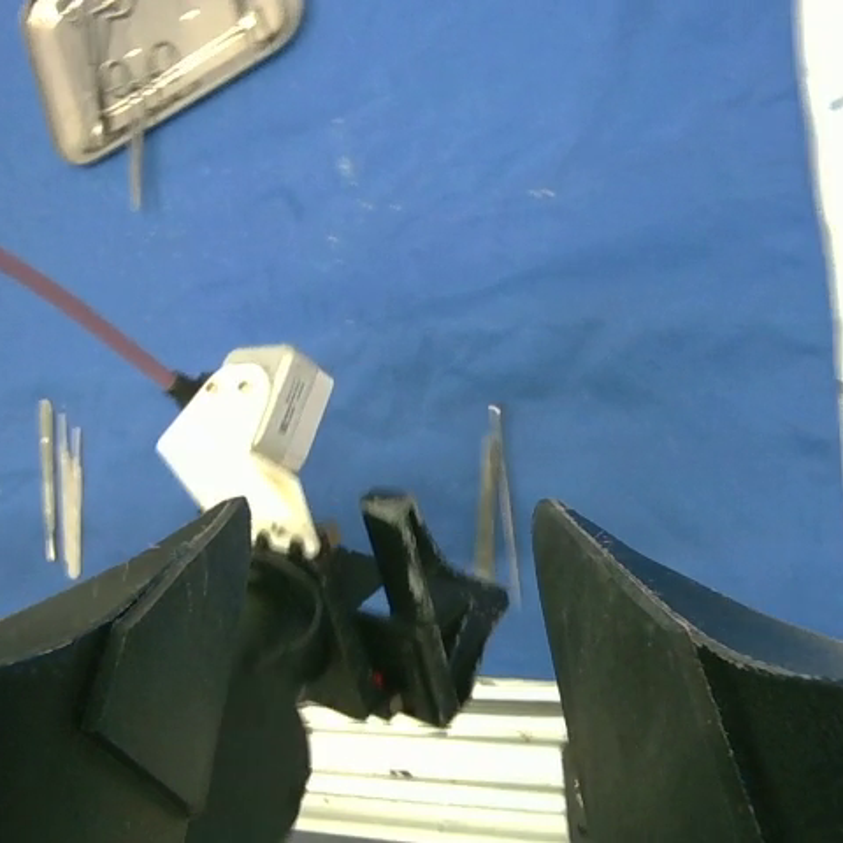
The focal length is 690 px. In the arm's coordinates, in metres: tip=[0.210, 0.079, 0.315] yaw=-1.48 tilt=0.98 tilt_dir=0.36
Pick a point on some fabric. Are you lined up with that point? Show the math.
Fabric: pixel (541, 209)
Spot straight below the gripper: (570, 485)
Error right in the picture ~ -0.014 m
Error up in the picture ~ 0.174 m
Picture right, in the arm's axes = (cos(yaw), sin(yaw)) = (cos(-1.48), sin(-1.48)) = (0.091, -0.996)
Picture up, in the arm's axes = (-sin(yaw), cos(yaw)) = (0.996, 0.091)
Move = error right * picture right + error up * picture up = -0.014 * (0.091, -0.996) + 0.174 * (0.996, 0.091) = (0.172, 0.030) m
New position = tip + move = (0.210, 0.079) + (0.172, 0.030) = (0.382, 0.109) m
Distance to move = sqrt(0.172**2 + 0.030**2) = 0.175 m
Lined up (within 0.02 m)? 0.175 >= 0.02, so no
